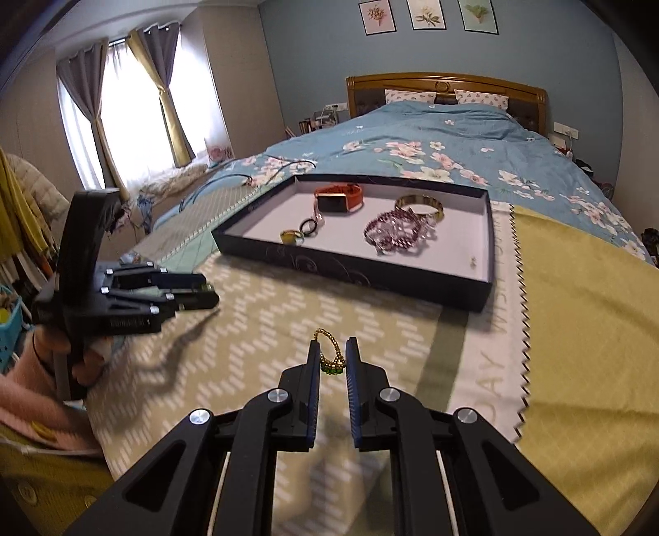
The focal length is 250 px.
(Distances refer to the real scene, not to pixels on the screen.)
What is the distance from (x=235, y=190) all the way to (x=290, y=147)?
843 millimetres

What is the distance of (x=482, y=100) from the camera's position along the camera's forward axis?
1223mm

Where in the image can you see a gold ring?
(330, 356)

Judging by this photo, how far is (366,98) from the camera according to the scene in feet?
5.978

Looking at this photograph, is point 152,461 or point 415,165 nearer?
point 152,461

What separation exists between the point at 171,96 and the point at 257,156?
5.805 feet

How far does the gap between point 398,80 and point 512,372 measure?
2.369 meters

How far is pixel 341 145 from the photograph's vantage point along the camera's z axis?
93.7 cm

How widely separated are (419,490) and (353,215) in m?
0.297

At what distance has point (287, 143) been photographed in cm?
121.6

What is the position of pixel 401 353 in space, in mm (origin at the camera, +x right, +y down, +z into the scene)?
(47, 45, 158)

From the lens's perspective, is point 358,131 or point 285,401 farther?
point 358,131

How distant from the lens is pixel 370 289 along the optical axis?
0.681ft

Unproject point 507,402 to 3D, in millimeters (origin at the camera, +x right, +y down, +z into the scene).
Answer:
(107, 70, 114)

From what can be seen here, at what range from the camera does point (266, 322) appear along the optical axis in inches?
7.82

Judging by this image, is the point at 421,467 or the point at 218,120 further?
the point at 218,120

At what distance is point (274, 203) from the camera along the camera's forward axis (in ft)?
1.179

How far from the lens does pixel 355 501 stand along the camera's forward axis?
0.094m
